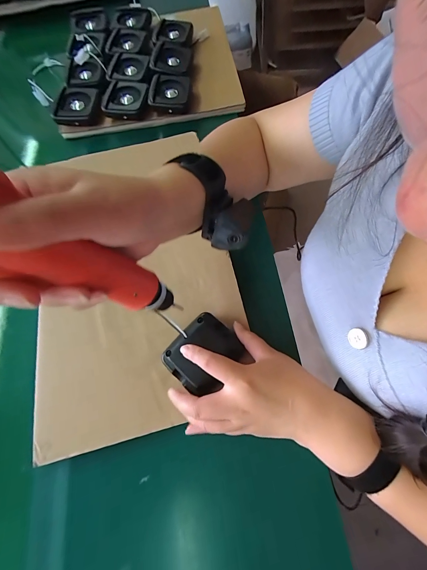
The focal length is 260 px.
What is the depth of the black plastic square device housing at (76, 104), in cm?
43.8
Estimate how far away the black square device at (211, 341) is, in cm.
28.4
